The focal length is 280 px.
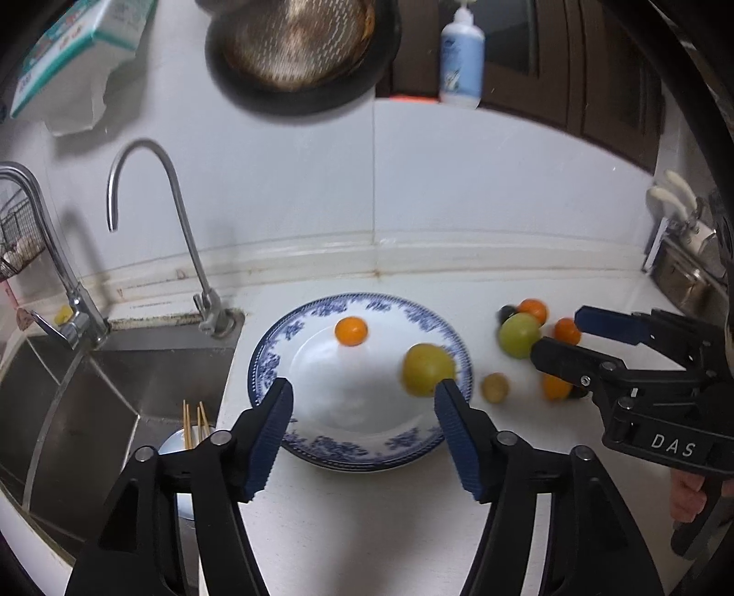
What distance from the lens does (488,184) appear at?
0.351m

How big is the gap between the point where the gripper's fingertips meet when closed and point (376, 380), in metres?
0.140

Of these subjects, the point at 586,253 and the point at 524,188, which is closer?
the point at 524,188

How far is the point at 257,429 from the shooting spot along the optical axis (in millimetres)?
81

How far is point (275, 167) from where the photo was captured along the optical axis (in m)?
0.314

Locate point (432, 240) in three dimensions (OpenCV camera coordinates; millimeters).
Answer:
(102, -106, 401)

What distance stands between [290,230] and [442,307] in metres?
0.231

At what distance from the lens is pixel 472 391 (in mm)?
255

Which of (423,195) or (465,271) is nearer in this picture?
(423,195)

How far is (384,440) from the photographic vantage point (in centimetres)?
21.2

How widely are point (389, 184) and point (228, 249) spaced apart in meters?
0.248

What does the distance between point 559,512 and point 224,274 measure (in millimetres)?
445

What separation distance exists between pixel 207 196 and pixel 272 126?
13.1cm

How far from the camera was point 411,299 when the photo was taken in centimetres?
36.8

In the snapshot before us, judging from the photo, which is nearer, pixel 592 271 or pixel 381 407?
pixel 381 407

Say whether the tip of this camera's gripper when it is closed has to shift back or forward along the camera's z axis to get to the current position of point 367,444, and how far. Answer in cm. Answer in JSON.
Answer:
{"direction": "forward", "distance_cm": 7.9}

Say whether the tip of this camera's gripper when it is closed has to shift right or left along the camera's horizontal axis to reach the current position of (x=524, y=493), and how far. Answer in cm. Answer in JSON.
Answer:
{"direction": "right", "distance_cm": 4.1}

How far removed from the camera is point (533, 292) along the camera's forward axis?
15.08 inches

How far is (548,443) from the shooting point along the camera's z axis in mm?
200

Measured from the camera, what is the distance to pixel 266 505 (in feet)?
0.558

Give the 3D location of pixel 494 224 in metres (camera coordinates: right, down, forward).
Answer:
(0.205, -0.136, 0.395)

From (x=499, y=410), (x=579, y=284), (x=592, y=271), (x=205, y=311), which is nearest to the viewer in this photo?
(x=499, y=410)

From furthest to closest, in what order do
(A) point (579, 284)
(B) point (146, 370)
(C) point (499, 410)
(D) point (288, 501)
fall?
(A) point (579, 284) → (B) point (146, 370) → (C) point (499, 410) → (D) point (288, 501)

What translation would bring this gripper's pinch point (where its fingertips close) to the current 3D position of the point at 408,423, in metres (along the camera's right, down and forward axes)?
(0.038, 0.061, 0.095)

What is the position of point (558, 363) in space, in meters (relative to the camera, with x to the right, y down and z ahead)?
(0.094, 0.025, 0.112)

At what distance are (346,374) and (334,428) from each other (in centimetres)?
6.1

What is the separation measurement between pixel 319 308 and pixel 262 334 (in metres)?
0.076
